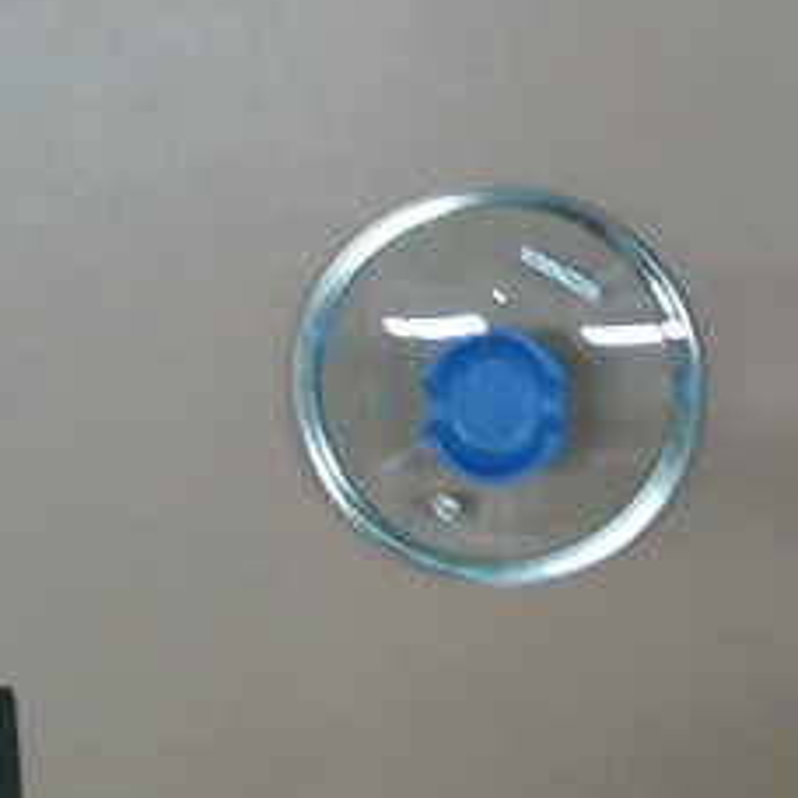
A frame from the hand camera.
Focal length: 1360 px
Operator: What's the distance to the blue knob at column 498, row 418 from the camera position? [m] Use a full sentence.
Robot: The z-distance from the camera to the blue knob at column 498, row 418 is 0.530 m.
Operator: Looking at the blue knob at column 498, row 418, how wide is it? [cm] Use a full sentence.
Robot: The blue knob at column 498, row 418 is roughly 5.5 cm across.
